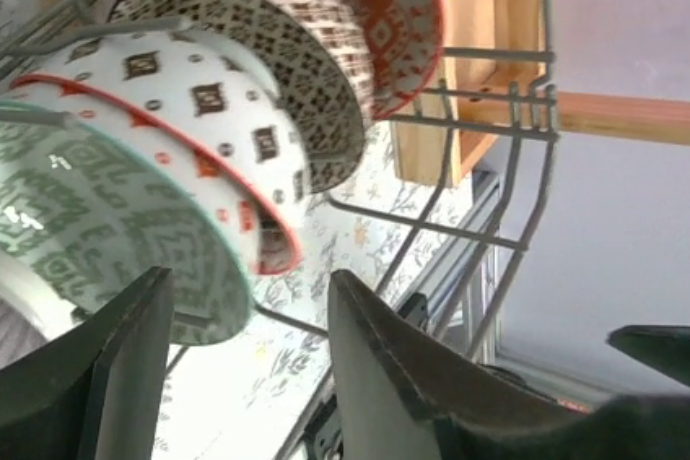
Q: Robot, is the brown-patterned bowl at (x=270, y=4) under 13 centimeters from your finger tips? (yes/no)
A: yes
